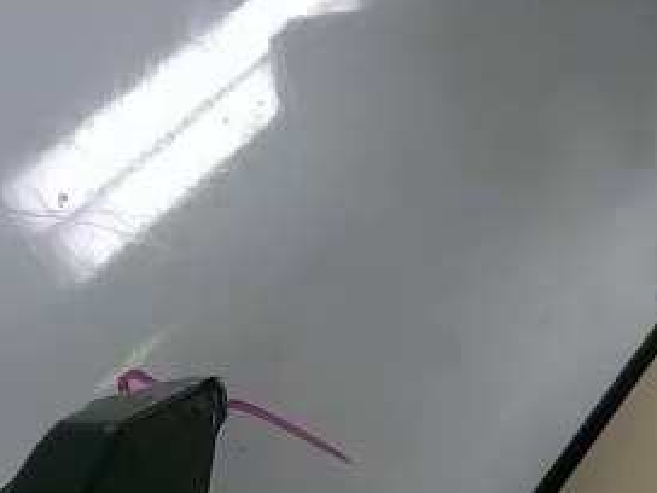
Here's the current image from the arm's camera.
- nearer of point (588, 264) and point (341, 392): point (341, 392)
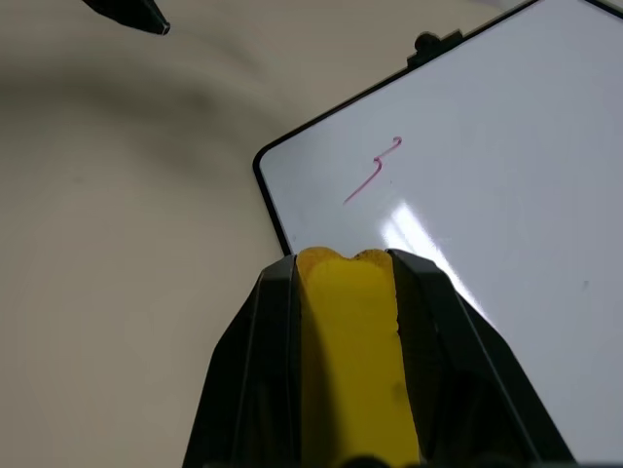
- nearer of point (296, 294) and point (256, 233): point (296, 294)
